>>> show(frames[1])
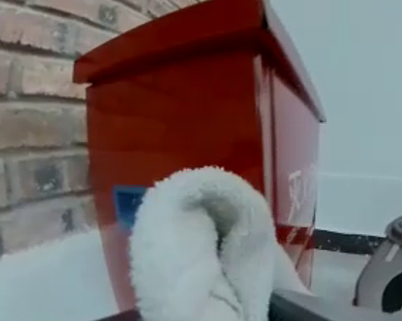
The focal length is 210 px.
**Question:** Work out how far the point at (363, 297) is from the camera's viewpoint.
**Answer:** about 10.5 cm

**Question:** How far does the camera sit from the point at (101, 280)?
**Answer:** about 27.9 cm

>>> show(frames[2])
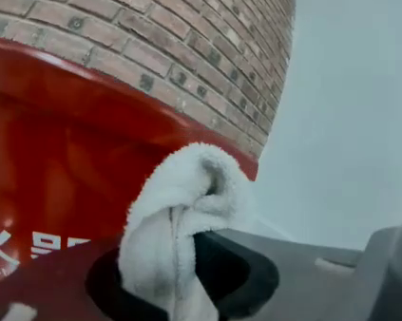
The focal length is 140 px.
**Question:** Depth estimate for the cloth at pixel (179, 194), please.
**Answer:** about 9.2 cm

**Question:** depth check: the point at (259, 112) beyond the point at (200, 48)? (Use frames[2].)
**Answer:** yep

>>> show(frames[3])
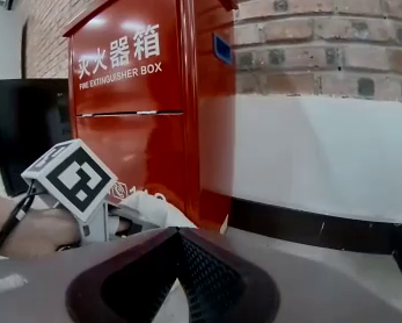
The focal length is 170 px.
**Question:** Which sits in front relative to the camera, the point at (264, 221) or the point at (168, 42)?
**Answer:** the point at (168, 42)

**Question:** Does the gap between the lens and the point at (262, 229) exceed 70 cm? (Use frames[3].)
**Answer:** nope

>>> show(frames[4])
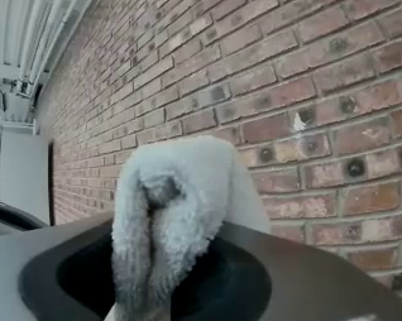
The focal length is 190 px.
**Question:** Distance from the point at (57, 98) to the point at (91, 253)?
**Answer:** about 229.6 cm

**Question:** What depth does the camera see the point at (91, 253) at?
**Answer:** about 6.4 cm

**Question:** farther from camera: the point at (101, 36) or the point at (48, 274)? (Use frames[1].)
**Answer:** the point at (101, 36)

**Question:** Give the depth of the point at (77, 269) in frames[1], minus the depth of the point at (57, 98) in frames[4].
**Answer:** -137.8 cm

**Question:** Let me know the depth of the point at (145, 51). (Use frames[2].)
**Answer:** about 26.2 cm

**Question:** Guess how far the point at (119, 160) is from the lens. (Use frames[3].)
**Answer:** about 29.1 cm

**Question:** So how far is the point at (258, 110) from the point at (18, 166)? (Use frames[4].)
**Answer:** about 213.6 cm

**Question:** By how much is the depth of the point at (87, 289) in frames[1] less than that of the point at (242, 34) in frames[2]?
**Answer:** 15.4 cm

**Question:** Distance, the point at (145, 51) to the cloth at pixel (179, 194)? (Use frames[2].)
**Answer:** about 33.9 cm

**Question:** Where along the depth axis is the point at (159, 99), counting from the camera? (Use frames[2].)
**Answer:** about 32.0 cm

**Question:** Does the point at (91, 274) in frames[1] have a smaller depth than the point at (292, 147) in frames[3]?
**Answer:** yep

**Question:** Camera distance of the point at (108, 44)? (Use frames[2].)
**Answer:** about 20.9 cm

